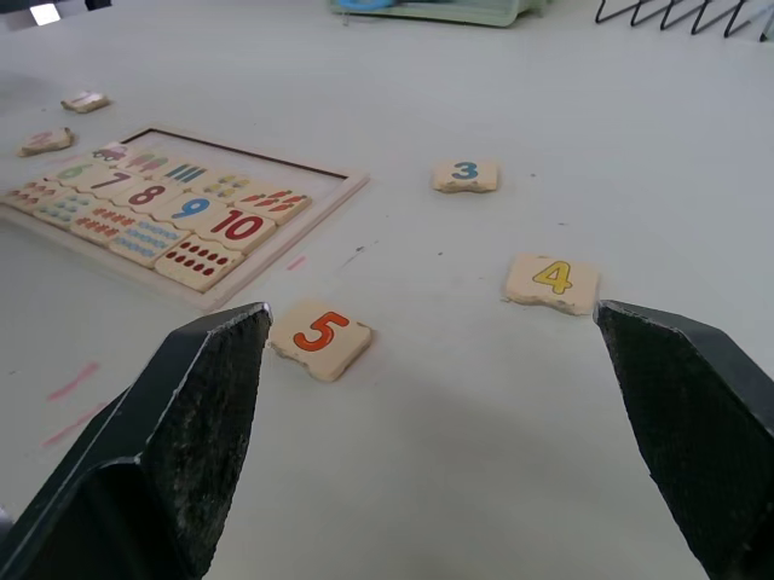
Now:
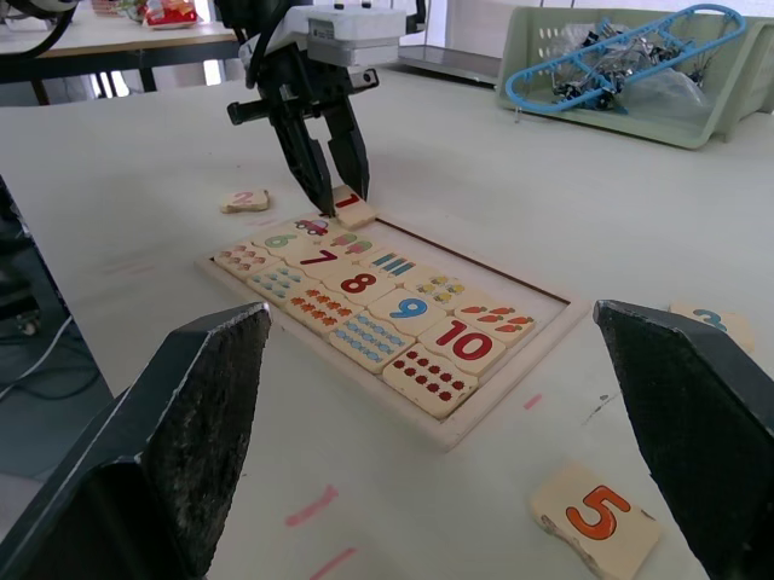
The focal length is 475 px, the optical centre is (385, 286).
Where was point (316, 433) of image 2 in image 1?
[85, 325]
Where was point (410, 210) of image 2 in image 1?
[216, 123]
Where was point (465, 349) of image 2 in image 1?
[236, 232]
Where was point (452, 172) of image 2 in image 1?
[267, 81]
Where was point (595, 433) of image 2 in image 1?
[341, 276]
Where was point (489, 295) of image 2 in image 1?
[272, 183]
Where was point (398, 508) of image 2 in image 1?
hidden
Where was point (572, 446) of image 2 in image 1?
[318, 290]
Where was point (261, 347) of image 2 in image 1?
on the gripper
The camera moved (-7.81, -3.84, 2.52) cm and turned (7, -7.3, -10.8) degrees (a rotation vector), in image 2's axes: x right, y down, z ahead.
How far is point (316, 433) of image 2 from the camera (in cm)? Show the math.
Match in image 1: (85, 325)
Lens distortion: small
Without the rotation = (85, 325) rotated by (-7, 7.3, 10.8) degrees = (154, 331)
Parallax in x = 154 − 316 = -162 px
Pixels from centre = 154 − 385 = -231 px
Depth = (focal length × move right − pixels from centre × move ahead) / parallax = (475 × (-7.81) − (-231) × 2.52) / (-162) = (-3709.75 − (-582.12)) / (-162) = -3127.63 / (-162) = 19.3 cm
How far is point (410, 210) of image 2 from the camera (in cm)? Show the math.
Match in image 1: (216, 123)
Lens distortion: small
Without the rotation = (216, 123) rotated by (-7, 7.3, 10.8) degrees = (312, 168)
Parallax in x = 312 − 410 = -98 px
Pixels from centre = 312 − 385 = -73 px
Depth = (focal length × move right − pixels from centre × move ahead) / parallax = (475 × (-7.81) − (-73) × 2.52) / (-98) = (-3709.75 − (-183.96)) / (-98) = -3525.79 / (-98) = 36.0 cm
